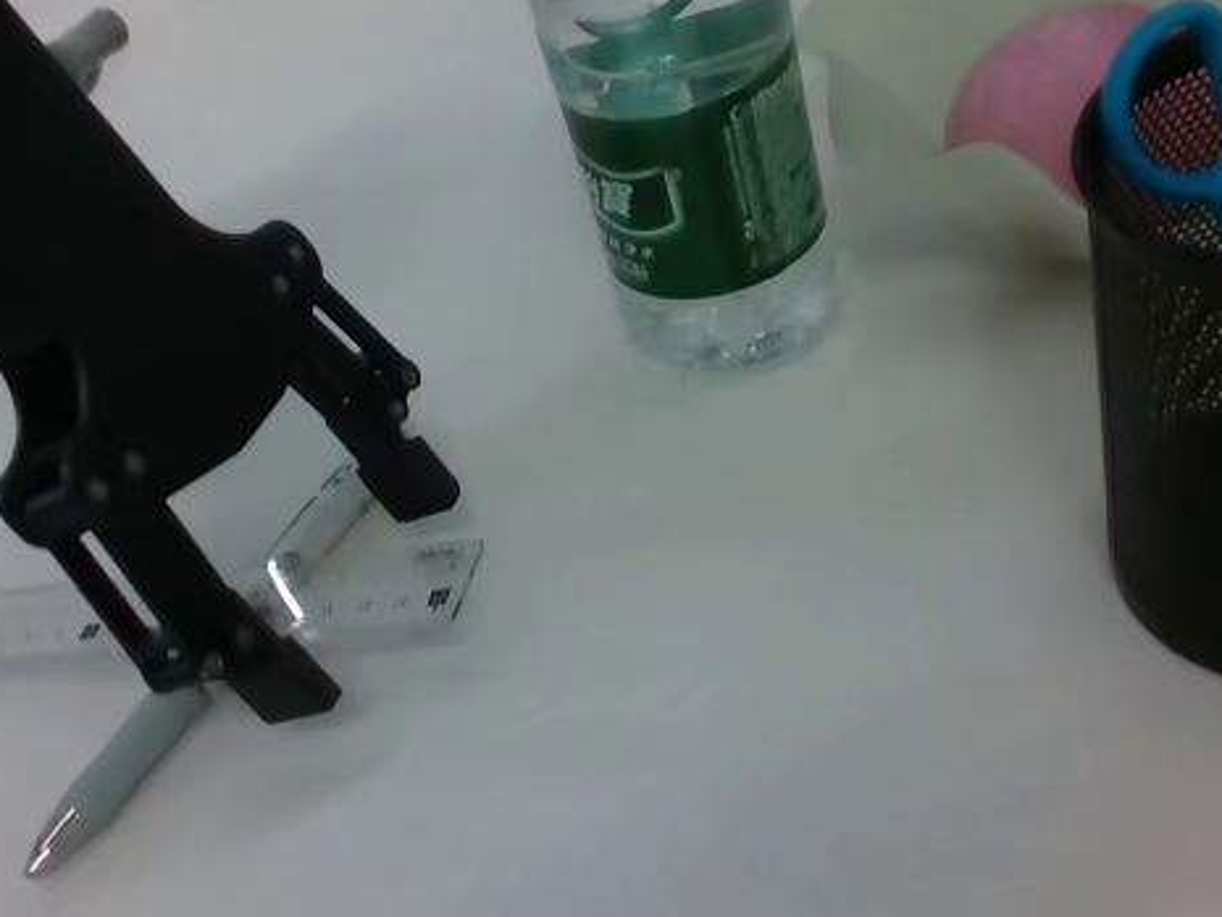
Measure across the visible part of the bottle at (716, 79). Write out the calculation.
Physical size: about 5.8 cm
Edges: (563, 110), (800, 63)
Apparent size = sqrt((800 - 563)^2 + (110 - 63)^2) = 242 px
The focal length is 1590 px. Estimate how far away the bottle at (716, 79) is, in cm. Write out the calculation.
Depth = focal length * physical size / apparent size = 1590 * 5.8 / 242 = 38.1 cm
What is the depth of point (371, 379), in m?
0.387
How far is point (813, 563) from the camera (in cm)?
36.8
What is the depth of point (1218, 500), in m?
0.291
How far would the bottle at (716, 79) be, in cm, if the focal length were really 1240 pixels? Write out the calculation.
Depth = focal length * physical size / apparent size = 1240 * 5.8 / 242 = 29.7 cm
